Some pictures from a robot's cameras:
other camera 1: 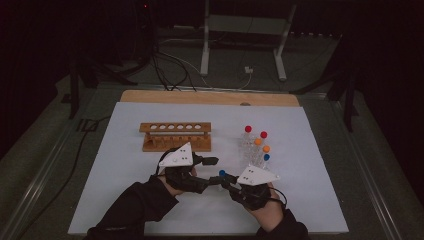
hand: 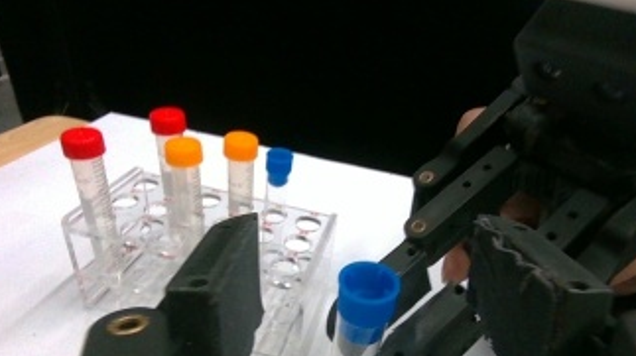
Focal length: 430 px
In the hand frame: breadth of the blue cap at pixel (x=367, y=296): 0.6 inches
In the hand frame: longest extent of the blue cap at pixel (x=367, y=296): 0.9 inches
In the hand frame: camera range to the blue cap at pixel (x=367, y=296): 4.7 inches
